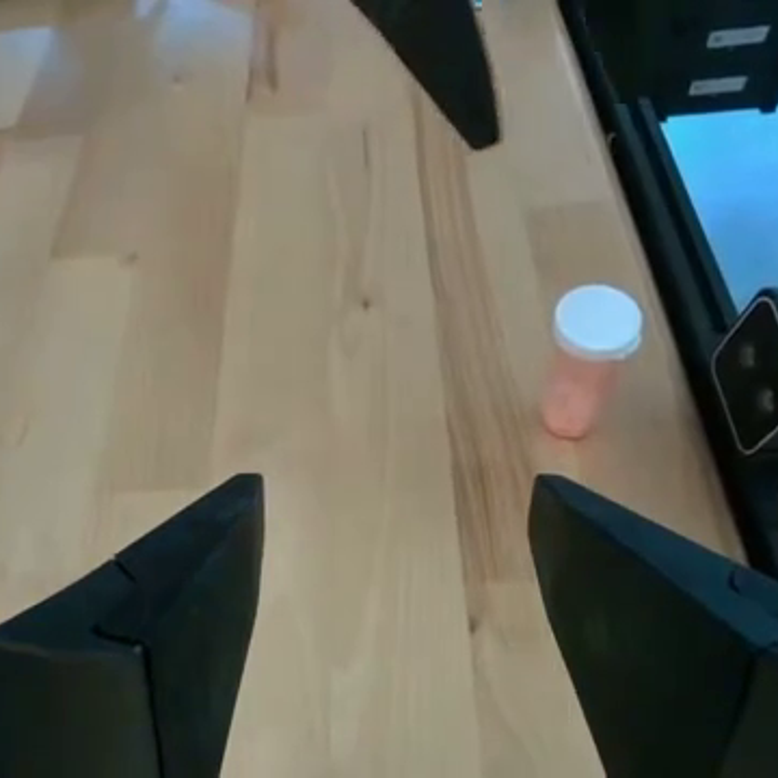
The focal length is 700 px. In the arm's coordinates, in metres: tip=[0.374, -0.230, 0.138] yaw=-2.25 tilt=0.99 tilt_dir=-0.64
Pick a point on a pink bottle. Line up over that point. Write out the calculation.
Pink bottle: pixel (597, 316)
Going straight down, the gripper lands at: (395, 717)
Error right in the image ≈ 0.069 m
Error up in the image ≈ 0.104 m
Image right, in the arm's axes = (cos(yaw), sin(yaw)) = (cos(-2.25), sin(-2.25)) = (-0.628, -0.778)
Image up, in the arm's axes = (-sin(yaw), cos(yaw)) = (0.778, -0.628)
Move = error right * image right + error up * image up = 0.069 * (-0.628, -0.778) + 0.104 * (0.778, -0.628) = (0.038, -0.119) m
New position = tip + move = (0.374, -0.230) + (0.038, -0.119) = (0.412, -0.349) m
Length of the move = sqrt(0.038^2 + (-0.119)^2) = 0.125 m
Lined up to begin with (within 0.02 m)? 0.125 >= 0.02, so no
